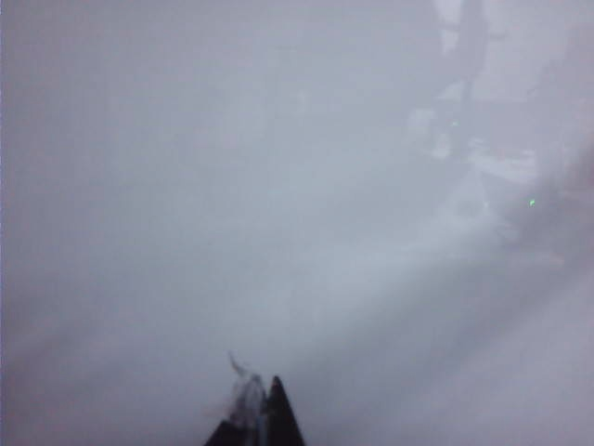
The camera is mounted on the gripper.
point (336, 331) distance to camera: 45 centimetres
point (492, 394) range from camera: 48 centimetres
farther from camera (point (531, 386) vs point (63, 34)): point (531, 386)
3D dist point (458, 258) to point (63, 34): 44 centimetres
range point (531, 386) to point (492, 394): 4 centimetres
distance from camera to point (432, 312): 45 centimetres
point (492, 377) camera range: 47 centimetres
